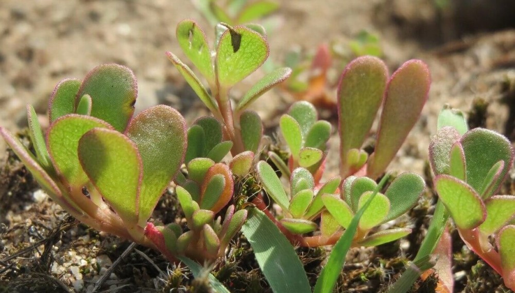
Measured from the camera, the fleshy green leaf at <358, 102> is 16 cm away.
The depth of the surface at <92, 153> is 12 cm.
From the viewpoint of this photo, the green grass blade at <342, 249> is 13 cm away.
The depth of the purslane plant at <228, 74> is 15 cm.
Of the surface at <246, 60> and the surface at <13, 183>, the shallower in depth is the surface at <246, 60>.
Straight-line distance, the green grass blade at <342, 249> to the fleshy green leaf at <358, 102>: 4 cm.
